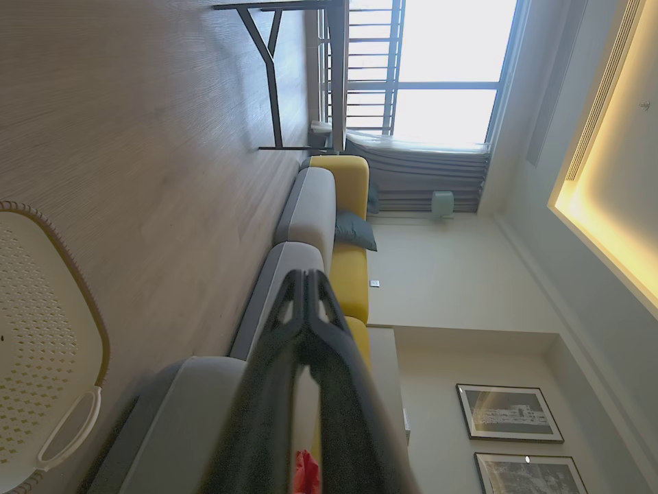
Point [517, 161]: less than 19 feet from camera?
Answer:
yes
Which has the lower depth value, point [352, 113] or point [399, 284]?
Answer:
point [399, 284]
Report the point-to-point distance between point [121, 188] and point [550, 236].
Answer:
11.4 feet
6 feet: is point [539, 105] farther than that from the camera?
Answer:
yes
